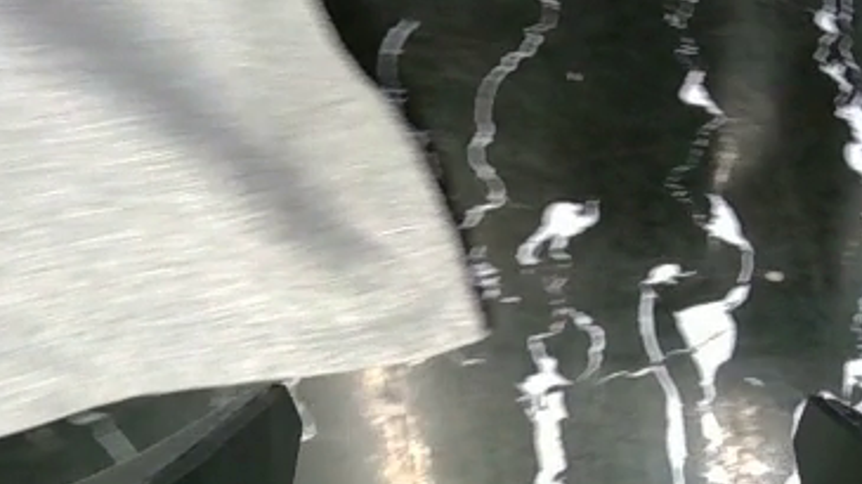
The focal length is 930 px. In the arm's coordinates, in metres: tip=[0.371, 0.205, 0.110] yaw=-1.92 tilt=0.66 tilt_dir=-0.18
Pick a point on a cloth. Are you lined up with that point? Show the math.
Cloth: pixel (95, 164)
Where the gripper would land, going straight down: (589, 291)
Gap right in the image ≈ -0.133 m
Gap up in the image ≈ 0.034 m
Image right, in the arm's axes = (cos(yaw), sin(yaw)) = (cos(-1.92), sin(-1.92)) = (-0.342, -0.940)
Image up, in the arm's axes = (-sin(yaw), cos(yaw)) = (0.940, -0.342)
Move = gap right × image right + gap up × image up = -0.133 × (-0.342, -0.940) + 0.034 × (0.940, -0.342) = (0.077, 0.113) m
Target = tip + move = (0.371, 0.205) + (0.077, 0.113) = (0.448, 0.318) m
Distance to move = √(0.077² + 0.113²) = 0.137 m
Lined up (within 0.02 m)? 0.137 ≥ 0.02, so no
